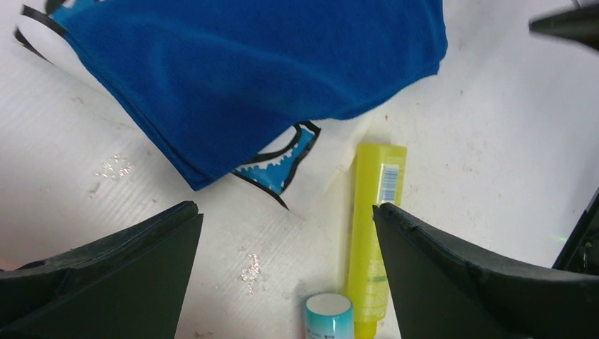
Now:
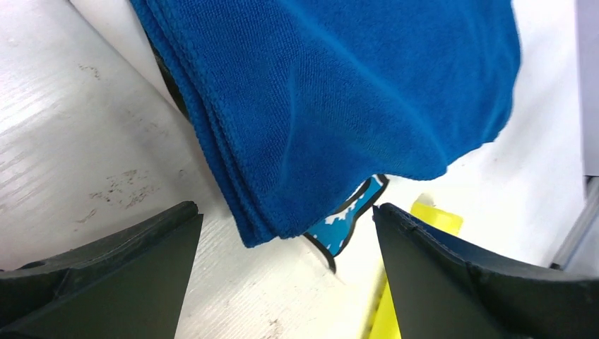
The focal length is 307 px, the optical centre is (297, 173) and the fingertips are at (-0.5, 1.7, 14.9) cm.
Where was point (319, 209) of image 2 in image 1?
[235, 154]
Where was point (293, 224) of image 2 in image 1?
[214, 166]
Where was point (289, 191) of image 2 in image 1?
[204, 144]
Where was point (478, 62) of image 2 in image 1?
[375, 10]
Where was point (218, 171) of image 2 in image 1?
[153, 139]
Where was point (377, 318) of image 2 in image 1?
[352, 238]
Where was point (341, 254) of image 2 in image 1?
[285, 192]
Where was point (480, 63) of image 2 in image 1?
[378, 10]
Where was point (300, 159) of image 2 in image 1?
[208, 121]
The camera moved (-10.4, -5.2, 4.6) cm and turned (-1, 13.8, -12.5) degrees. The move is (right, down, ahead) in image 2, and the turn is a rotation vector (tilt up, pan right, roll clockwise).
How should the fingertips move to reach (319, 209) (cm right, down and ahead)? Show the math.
Same point in image 1: (235, 154)
Lens distortion: small
With the camera's turn undone = (235, 154) rotated by (1, -13.8, 12.5) degrees = (160, 124)
Disparity in x = 160 − 319 = -159 px
Pixels from centre = 160 − 297 = -137 px
Depth = (focal length × move right − pixels from centre × move ahead) / disparity = (307 × (-10.4) − (-137) × 4.6) / (-159) = (-3192.8 − (-630.2)) / (-159) = -2562.6 / (-159) = 16.1 cm
Right of the camera = (x − centre x) × depth / focal length = (319 − 297) × 16.1 / 307 = 1.2 cm
Down from the camera = (y − centre y) × depth / focal length = (209 − 173) × 16.1 / 307 = 1.9 cm
From the fingertips = (right, down, depth) − fingertips = (1.2, 1.9, 16.1) − (-0.5, 1.7, 14.9) = (1.7, 0.2, 1.2) cm
Between the fingers? maybe
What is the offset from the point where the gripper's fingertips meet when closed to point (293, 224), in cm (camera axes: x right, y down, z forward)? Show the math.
Same point in image 1: (214, 166)
Lens distortion: small
With the camera's turn undone = (214, 166) rotated by (1, -13.8, 12.5) degrees = (132, 131)
Disparity in x = 132 − 293 = -161 px
Pixels from centre = 132 − 297 = -165 px
Depth = (focal length × move right − pixels from centre × move ahead) / disparity = (307 × (-10.4) − (-165) × 4.6) / (-161) = (-3192.8 − (-759)) / (-161) = -2433.8 / (-161) = 15.1 cm
Right of the camera = (x − centre x) × depth / focal length = (293 − 297) × 15.1 / 307 = -0.2 cm
Down from the camera = (y − centre y) × depth / focal length = (224 − 173) × 15.1 / 307 = 2.5 cm
From the fingertips = (right, down, depth) − fingertips = (-0.2, 2.5, 15.1) − (-0.5, 1.7, 14.9) = (0.3, 0.8, 0.2) cm
Between the fingers? yes
